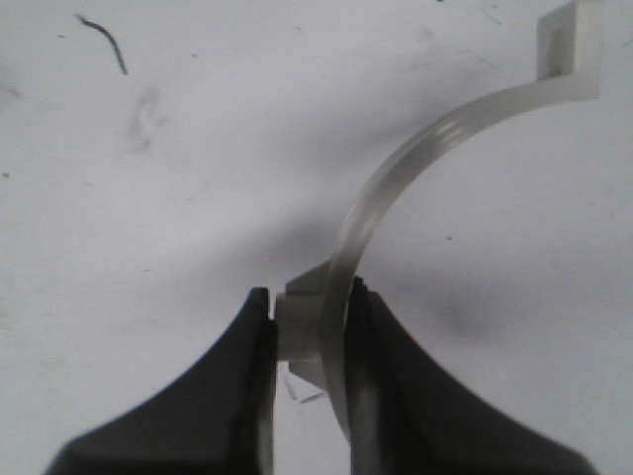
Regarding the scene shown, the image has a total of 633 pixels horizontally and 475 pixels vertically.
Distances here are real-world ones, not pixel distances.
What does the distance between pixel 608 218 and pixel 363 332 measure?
16.3cm

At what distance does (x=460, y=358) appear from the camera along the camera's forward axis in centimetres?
22.7

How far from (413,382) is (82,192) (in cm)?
19.3

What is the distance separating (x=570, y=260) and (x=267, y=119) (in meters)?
0.152

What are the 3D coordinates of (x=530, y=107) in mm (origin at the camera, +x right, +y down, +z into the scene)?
(56, -28, 127)

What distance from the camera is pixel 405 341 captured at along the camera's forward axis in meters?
0.098

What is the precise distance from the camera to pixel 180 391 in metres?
0.077

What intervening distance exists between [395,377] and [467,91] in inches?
6.56

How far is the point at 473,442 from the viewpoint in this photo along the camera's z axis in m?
0.064

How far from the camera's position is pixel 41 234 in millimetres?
226

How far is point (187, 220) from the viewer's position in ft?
0.737

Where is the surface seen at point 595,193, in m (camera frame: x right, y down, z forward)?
(0.125, -0.010, 0.220)

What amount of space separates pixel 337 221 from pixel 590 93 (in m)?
0.125

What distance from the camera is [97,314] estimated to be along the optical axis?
229mm

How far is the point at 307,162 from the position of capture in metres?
0.222

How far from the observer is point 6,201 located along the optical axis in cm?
22.5

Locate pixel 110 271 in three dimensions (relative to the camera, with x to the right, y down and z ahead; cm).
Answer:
(-9.6, 2.6, 22.7)

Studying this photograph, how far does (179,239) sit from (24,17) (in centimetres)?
12.1
